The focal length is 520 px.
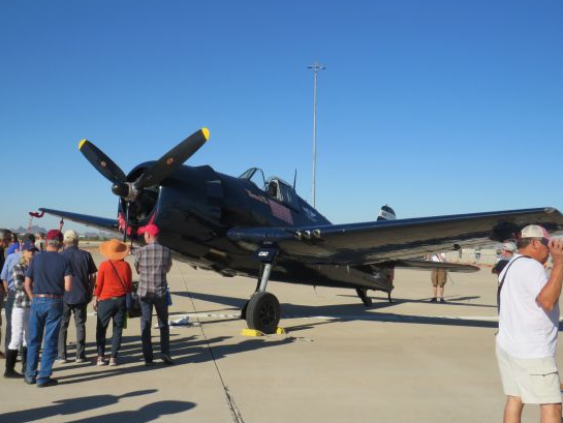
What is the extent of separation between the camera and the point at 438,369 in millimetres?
6846

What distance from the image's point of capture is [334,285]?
41.1ft

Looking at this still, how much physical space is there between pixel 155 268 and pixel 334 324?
16.9 feet

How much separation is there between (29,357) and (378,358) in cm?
459

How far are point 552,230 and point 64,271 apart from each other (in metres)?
6.98

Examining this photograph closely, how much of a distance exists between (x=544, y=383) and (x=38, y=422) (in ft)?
12.6

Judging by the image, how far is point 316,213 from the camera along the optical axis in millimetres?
12824

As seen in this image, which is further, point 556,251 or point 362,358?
point 362,358

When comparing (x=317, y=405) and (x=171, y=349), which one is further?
(x=171, y=349)

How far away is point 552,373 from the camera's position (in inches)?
133

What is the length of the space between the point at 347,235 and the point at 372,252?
61.6 inches

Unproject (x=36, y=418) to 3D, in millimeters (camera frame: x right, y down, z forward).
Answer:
(-2086, 1761, 4359)

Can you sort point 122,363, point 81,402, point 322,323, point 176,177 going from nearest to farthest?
point 81,402 < point 122,363 < point 176,177 < point 322,323

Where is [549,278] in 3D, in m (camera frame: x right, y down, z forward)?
(1.66, 0.42, 3.28)

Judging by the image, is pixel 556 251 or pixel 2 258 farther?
pixel 2 258

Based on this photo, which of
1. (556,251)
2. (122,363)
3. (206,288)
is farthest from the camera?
(206,288)

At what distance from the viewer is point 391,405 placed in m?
5.10

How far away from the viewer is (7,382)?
18.3 feet

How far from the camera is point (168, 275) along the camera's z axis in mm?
25128

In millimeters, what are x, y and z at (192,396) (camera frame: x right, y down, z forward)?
(-889, 1849, 5167)

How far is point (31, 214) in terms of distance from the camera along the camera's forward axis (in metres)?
13.5

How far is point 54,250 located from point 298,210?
6.74 meters

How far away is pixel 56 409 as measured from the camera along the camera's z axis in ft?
15.2
